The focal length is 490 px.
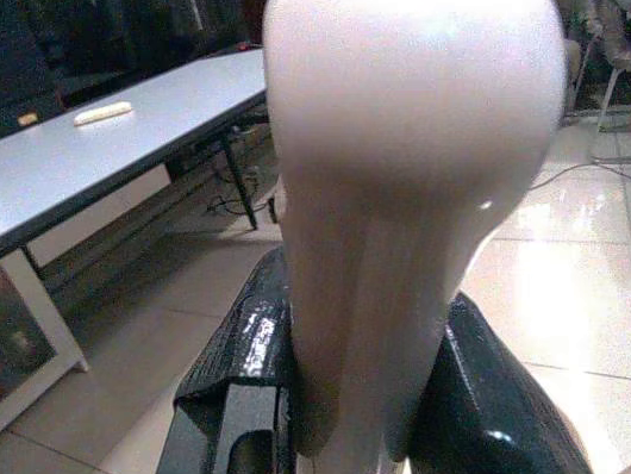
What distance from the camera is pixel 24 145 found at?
926mm

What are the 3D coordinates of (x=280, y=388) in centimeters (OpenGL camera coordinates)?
(-0.4, -1.9, -5.9)

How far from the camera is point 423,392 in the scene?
66 mm

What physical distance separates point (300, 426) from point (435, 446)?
0.80 inches

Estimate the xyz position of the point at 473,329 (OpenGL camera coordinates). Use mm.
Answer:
(21, -12, -65)

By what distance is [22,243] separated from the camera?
0.55 m

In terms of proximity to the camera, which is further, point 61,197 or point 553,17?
point 61,197

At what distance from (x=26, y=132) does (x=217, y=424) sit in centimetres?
119.7

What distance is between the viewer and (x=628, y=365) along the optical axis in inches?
35.98

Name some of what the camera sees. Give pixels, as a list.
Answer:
- broom handle [408,169]

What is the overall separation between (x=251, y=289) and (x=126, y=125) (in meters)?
0.89

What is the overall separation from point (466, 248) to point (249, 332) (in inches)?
1.17

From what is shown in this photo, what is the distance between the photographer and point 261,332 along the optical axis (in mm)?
65

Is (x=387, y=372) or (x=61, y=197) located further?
(x=61, y=197)

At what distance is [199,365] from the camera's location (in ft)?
0.22

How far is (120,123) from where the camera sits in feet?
2.97

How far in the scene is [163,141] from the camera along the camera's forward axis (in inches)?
28.05
